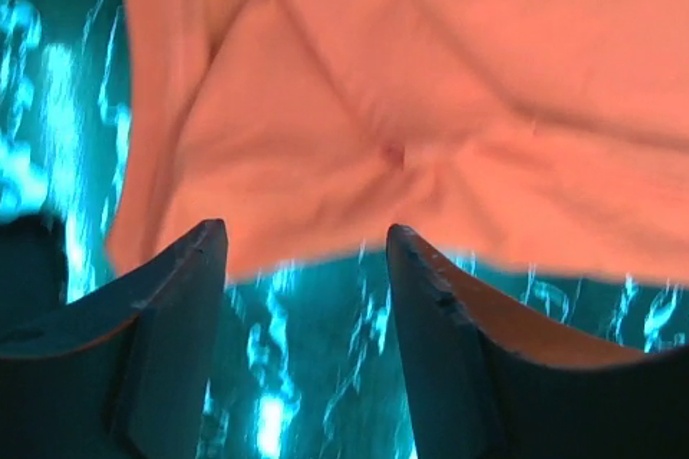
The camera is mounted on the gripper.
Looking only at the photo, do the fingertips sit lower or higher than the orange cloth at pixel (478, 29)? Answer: lower
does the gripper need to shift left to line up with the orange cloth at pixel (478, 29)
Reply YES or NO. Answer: NO
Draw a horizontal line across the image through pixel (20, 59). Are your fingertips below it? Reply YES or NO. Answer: YES
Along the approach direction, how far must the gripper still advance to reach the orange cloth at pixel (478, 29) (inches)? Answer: 6.8 inches
